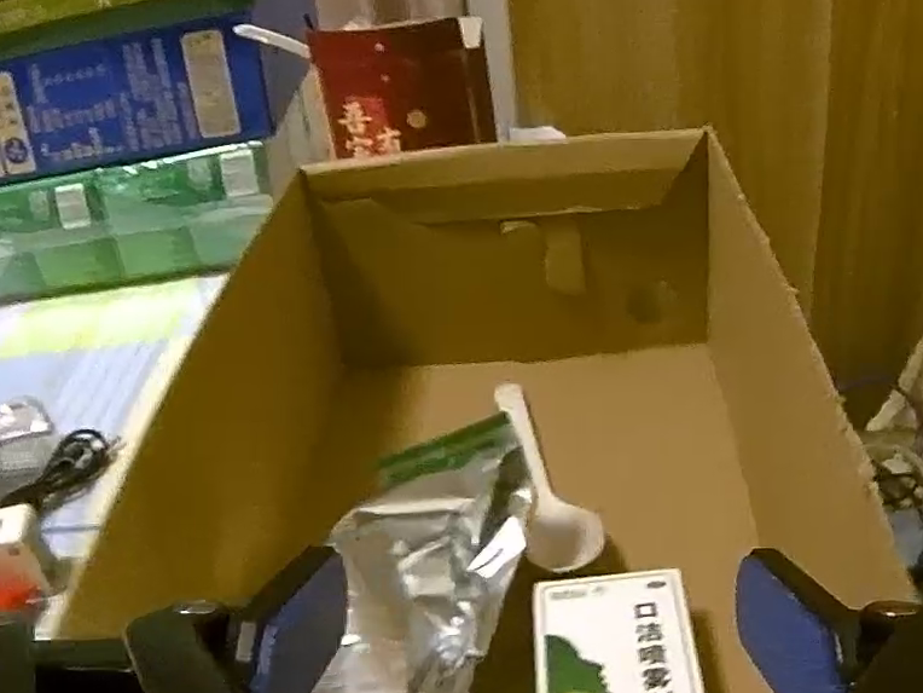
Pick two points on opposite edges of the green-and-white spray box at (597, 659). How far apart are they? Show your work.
Physical span ≈ 5.6 cm
Edge pixels: (534, 662), (697, 655)
Apparent span = √((697 − 534)² + (662 − 655)²) = 163 px
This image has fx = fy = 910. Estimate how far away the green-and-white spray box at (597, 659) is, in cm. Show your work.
Depth = focal length × physical span / apparent span = 910 × 5.6 / 163 = 31.3 cm
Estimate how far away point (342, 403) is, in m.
0.476
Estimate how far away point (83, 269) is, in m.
0.603
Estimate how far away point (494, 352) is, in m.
0.497
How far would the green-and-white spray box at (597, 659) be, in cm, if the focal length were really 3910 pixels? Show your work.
Depth = focal length × physical span / apparent span = 3910 × 5.6 / 163 = 134.3 cm
